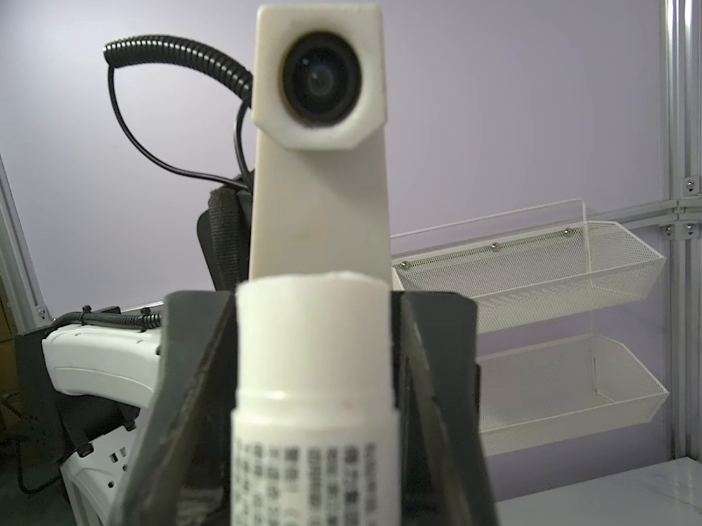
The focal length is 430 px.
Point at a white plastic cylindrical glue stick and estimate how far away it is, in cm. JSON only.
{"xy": [317, 422], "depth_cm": 5.5}
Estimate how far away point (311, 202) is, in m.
0.132
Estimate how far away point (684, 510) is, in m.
0.621
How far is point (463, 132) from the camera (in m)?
0.656
